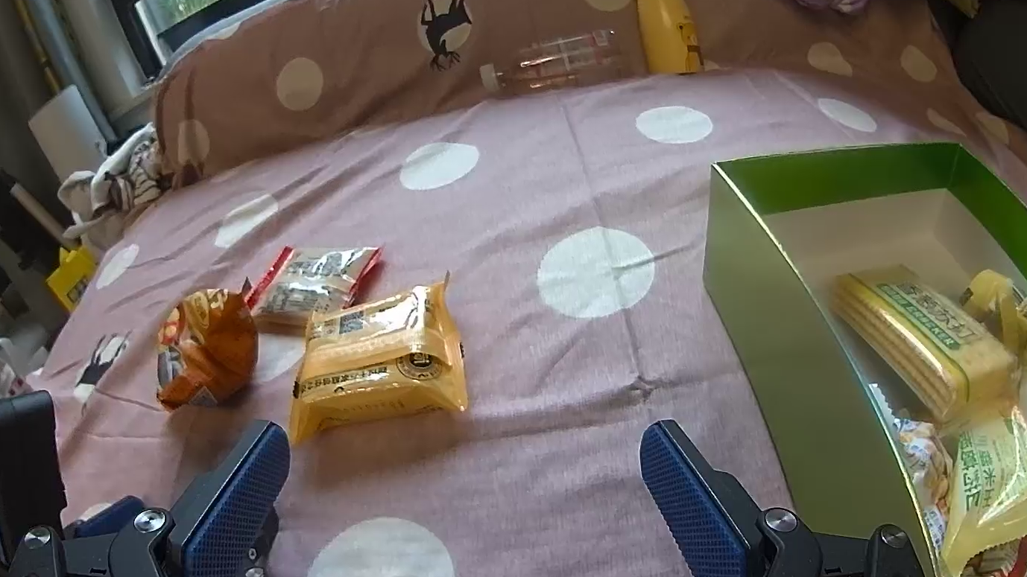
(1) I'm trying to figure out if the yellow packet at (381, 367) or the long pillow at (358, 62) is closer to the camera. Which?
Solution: yellow packet
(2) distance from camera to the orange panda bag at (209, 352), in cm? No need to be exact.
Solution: 24
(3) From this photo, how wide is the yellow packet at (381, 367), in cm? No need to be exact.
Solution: 8
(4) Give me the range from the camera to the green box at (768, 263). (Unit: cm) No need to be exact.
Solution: 14
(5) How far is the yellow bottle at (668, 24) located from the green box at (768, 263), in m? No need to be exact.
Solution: 0.41
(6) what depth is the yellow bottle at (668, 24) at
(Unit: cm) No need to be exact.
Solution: 41
